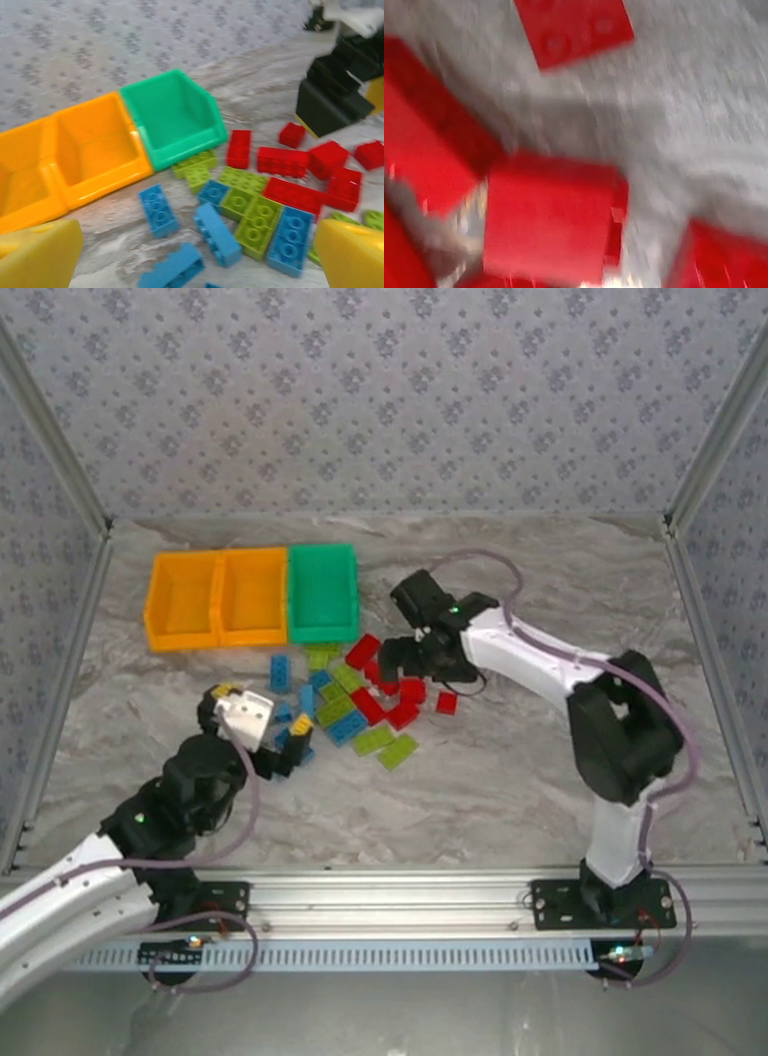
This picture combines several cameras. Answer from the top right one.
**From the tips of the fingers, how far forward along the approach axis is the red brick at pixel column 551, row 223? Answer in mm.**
33

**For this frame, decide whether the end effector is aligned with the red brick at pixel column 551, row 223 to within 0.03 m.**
Yes

